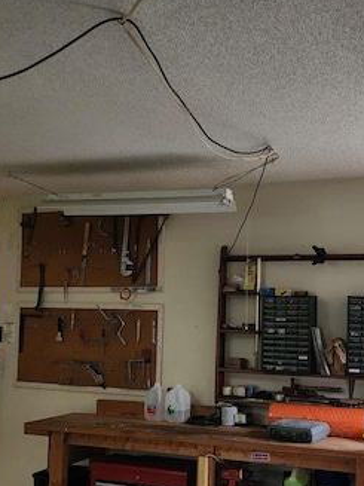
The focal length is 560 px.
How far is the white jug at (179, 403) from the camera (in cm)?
370.9
